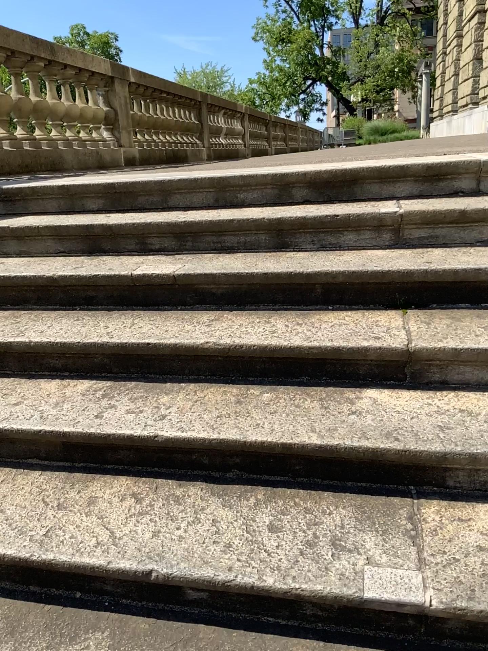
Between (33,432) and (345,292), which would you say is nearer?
(33,432)

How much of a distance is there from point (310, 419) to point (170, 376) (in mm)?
542

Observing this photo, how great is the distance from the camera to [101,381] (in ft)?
5.82

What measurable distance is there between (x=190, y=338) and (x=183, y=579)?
0.73 metres

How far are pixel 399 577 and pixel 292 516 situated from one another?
11.2 inches

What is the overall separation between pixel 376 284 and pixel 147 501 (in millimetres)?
1047

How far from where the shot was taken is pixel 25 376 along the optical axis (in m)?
1.86

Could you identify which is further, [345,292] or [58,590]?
[345,292]

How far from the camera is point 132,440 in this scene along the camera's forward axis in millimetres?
1476

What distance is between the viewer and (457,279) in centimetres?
182

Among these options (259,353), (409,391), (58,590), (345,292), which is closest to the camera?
(58,590)

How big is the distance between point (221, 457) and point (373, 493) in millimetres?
404

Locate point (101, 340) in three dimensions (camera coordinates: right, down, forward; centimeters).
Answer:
(-46, 7, 176)

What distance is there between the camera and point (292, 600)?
3.80 ft

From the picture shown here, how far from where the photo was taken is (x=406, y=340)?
156cm

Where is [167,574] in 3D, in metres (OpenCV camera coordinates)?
(-0.17, 0.56, 1.19)

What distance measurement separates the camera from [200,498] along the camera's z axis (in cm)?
138

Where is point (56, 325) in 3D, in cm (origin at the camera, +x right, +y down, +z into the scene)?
(-65, 3, 189)

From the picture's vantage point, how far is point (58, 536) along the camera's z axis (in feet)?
4.20

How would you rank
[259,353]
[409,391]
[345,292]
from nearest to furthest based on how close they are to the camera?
[409,391]
[259,353]
[345,292]

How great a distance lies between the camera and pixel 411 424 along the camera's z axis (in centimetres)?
138

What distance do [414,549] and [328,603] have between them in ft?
0.72
